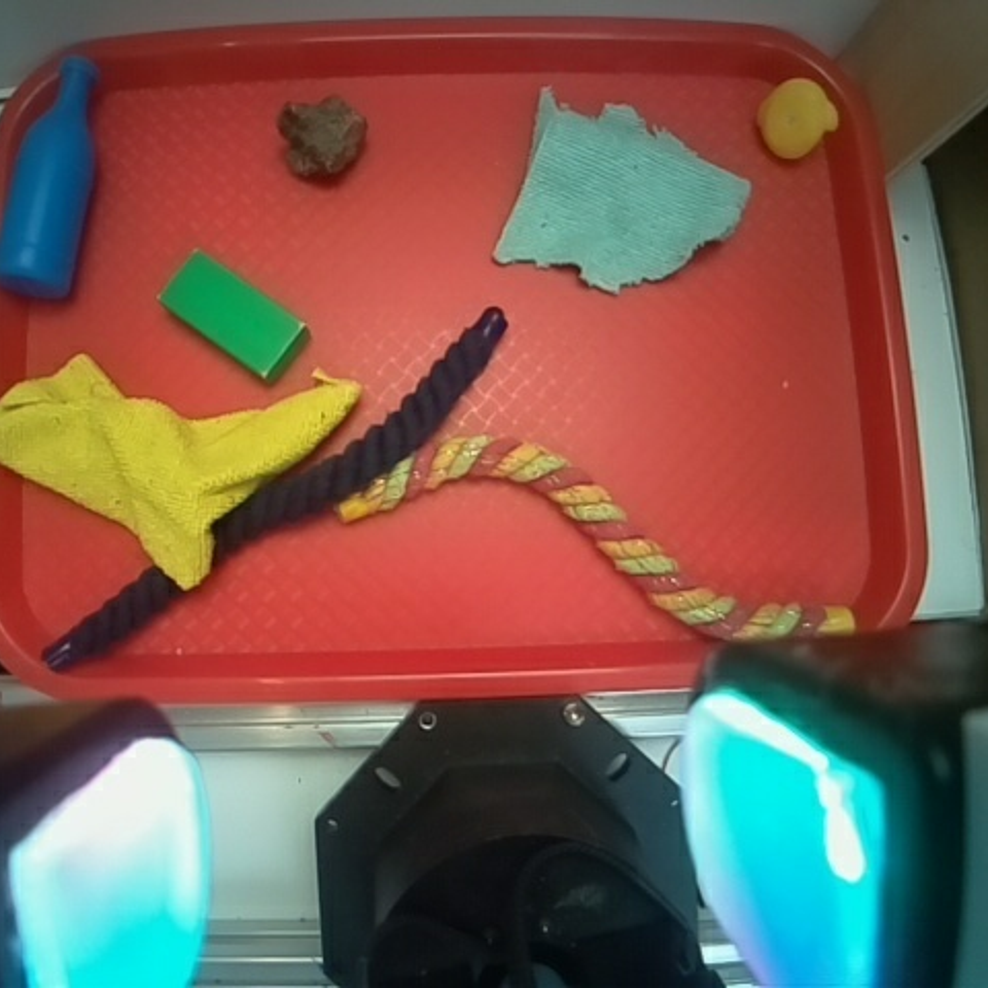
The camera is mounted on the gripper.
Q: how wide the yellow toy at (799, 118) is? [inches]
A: Approximately 1.5 inches
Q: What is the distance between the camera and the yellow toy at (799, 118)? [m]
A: Approximately 0.306 meters
